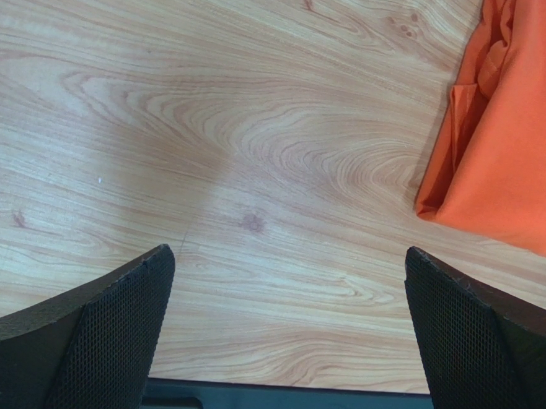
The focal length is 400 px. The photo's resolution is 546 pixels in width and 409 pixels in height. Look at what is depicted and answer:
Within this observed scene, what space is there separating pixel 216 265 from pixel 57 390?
7.33 inches

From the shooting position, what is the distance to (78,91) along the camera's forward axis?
0.22 m

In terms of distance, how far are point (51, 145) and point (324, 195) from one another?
166mm

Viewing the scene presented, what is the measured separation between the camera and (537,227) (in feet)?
0.94

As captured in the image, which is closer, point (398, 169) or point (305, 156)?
point (305, 156)

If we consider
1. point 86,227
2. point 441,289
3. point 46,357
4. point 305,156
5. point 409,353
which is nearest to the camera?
point 46,357

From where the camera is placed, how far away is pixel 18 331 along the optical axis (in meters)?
0.07

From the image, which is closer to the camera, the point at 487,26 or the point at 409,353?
the point at 487,26

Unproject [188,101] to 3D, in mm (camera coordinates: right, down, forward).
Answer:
(-49, -60, 236)

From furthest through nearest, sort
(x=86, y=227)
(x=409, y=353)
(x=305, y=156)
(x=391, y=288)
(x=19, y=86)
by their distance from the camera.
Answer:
1. (x=409, y=353)
2. (x=391, y=288)
3. (x=305, y=156)
4. (x=86, y=227)
5. (x=19, y=86)

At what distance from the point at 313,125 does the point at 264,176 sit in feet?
0.15

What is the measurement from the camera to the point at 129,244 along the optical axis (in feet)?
0.80

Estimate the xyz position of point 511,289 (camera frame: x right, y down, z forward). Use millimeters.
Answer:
(217, 78, 354)

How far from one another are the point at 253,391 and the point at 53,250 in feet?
0.55

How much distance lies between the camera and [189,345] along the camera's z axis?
27.0 centimetres

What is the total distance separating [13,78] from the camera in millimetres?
208

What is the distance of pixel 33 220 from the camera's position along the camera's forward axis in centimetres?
22.5

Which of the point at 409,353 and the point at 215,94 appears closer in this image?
the point at 215,94

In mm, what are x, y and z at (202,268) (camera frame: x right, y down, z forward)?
(-45, 41, 261)

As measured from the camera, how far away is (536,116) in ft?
0.90

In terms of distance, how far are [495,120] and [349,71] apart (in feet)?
0.34

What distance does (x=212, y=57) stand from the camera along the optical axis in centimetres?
23.5

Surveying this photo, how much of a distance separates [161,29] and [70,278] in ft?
0.50
